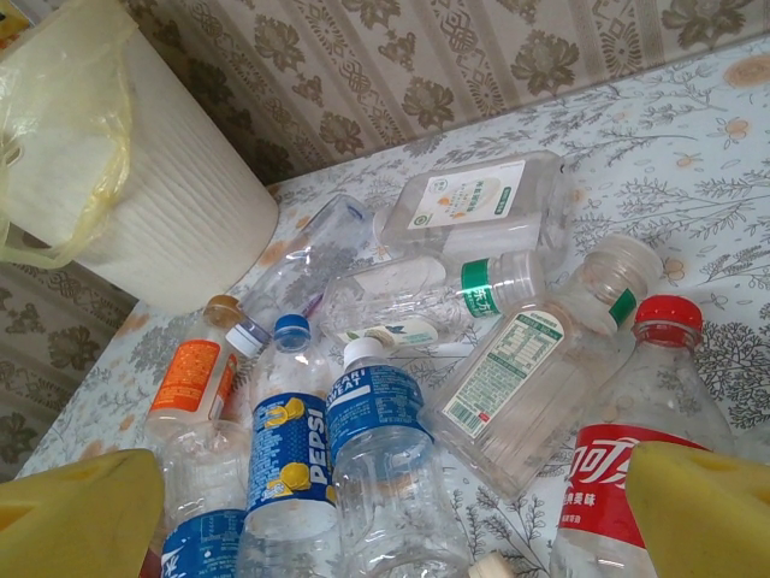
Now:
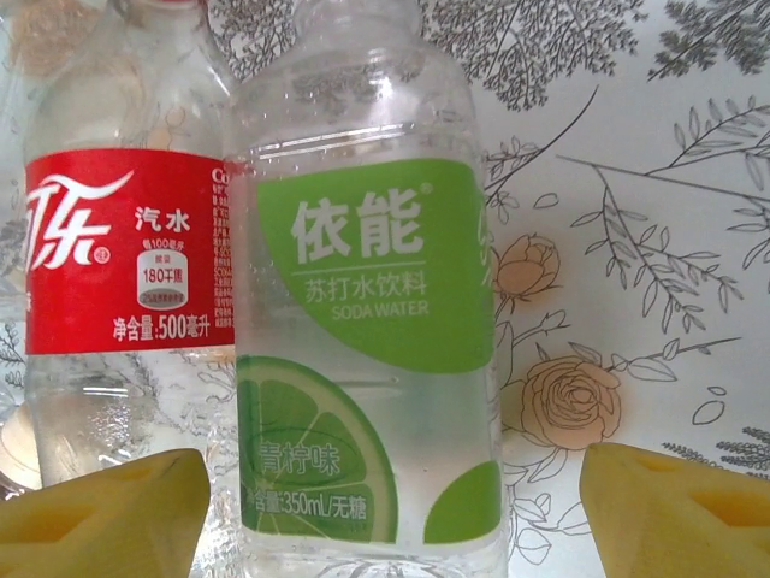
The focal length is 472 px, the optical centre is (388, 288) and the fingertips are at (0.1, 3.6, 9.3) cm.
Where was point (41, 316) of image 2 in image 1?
[603, 510]
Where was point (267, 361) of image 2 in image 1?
out of view
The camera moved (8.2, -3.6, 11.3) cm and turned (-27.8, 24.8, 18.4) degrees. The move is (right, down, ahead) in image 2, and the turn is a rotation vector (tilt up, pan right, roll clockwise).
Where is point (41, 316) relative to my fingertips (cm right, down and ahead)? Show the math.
Match in image 1: (603, 510)
Lens distortion: small
Corrected for the turn = (603, 510) rotated by (27.8, -24.8, -18.4) degrees = (393, 223)
Disparity in x = 393 - 41 = 352 px
Pixels from centre = 393 - 388 = 5 px
Depth = (focal length * move right - pixels from centre * move ahead) / disparity = (472 * 8.2 - 5 * 11.3) / 352 = (3870.4 - 56.5) / 352 = 3813.9 / 352 = 10.8 cm
Right of the camera: about -8.1 cm
Down from the camera: about 0.6 cm
From the fingertips = (right, down, depth) - fingertips = (-8.1, 0.6, 10.8) - (0.1, 3.6, 9.3) = (-8.2, -3.0, 1.5) cm
Is that point where the fingertips would close? no
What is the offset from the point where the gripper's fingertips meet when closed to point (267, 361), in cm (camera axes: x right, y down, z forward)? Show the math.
Match in image 1: out of view, so can't triangulate
Depth by eye: about 9.4 cm
Right of the camera = (x - centre x) * depth / focal length = (267 - 388) * 9.4 / 472 = -2.4 cm
Down from the camera = (y - centre y) * depth / focal length = (361 - 288) * 9.4 / 472 = 1.5 cm
From the fingertips = (right, down, depth) - fingertips = (-2.4, 1.5, 9.4) - (0.1, 3.6, 9.3) = (-2.5, -2.1, 0.1) cm
Is that point where the fingertips would close? no
